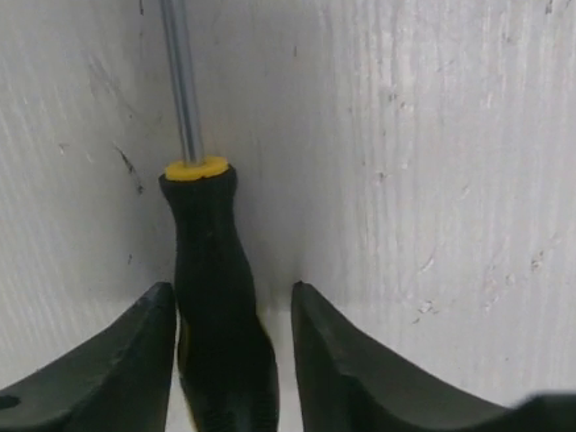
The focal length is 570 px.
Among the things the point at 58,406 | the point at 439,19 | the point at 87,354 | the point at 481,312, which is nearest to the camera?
the point at 58,406

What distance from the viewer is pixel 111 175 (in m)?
0.136

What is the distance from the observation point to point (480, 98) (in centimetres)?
13.5

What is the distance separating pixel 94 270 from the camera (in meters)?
0.146

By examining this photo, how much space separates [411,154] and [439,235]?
0.024m

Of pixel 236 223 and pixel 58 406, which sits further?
pixel 236 223

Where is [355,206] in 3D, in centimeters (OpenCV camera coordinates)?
(1.6, -0.2, 14.4)

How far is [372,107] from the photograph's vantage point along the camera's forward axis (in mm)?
134

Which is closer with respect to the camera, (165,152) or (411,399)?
(411,399)

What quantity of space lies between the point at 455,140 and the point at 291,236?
46 mm

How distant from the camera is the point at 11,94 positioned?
0.126m

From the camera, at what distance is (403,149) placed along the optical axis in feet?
0.455

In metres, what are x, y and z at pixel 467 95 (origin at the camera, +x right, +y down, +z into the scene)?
(0.041, -0.028, 0.134)

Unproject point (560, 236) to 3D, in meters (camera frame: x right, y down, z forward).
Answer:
(0.069, 0.005, 0.151)

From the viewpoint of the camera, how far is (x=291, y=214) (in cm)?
14.4

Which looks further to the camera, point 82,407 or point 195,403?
point 195,403

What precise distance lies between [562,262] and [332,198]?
6.4cm

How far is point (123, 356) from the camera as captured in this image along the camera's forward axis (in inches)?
3.58

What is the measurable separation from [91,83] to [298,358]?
7.8 centimetres

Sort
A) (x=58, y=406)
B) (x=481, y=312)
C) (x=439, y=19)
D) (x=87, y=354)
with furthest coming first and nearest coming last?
(x=481, y=312), (x=439, y=19), (x=87, y=354), (x=58, y=406)

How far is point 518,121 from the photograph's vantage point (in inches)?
5.43

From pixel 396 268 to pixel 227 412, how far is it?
0.057m

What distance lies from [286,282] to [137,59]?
68 millimetres
